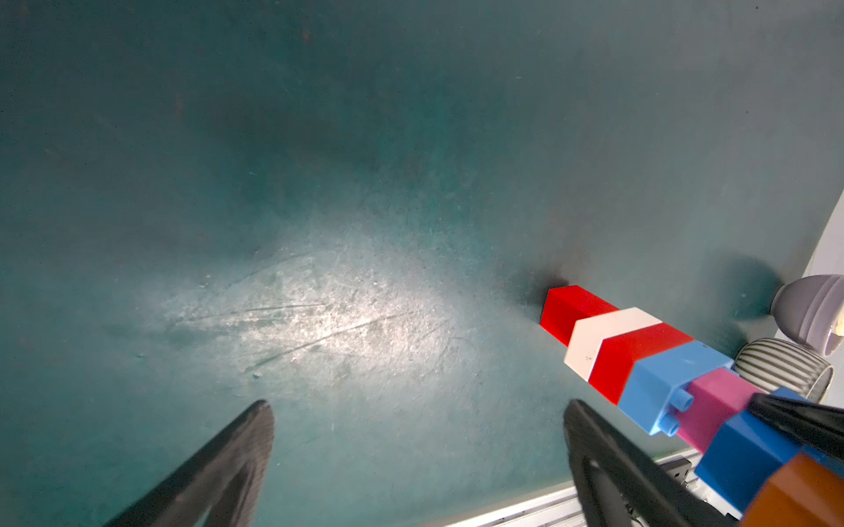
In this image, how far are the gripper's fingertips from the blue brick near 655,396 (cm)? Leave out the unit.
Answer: 13.8
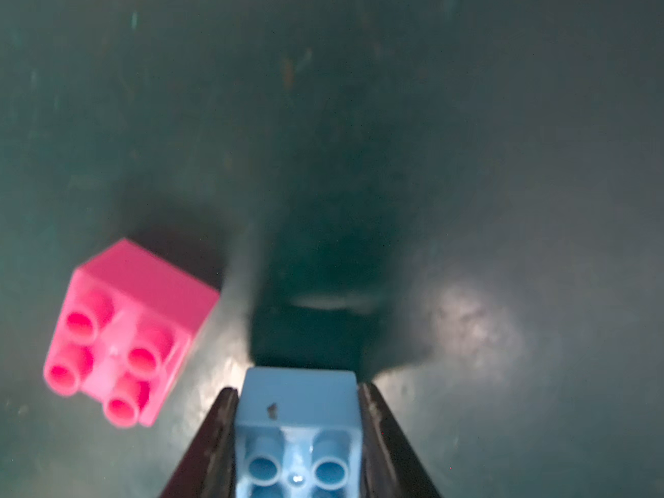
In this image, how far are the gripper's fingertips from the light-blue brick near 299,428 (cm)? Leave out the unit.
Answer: 1.8
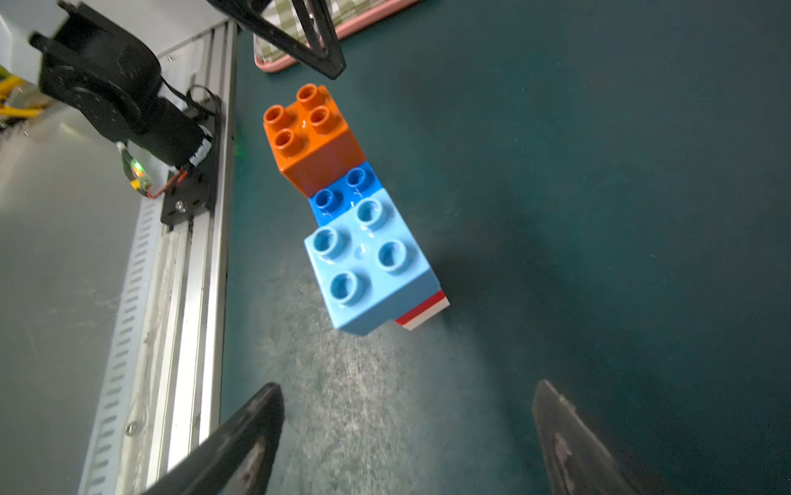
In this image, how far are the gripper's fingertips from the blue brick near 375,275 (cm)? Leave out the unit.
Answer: 4.2
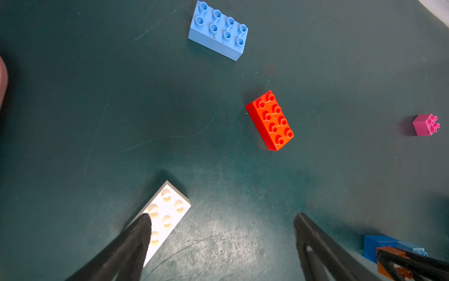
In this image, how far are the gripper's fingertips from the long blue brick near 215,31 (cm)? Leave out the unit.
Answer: 17.2
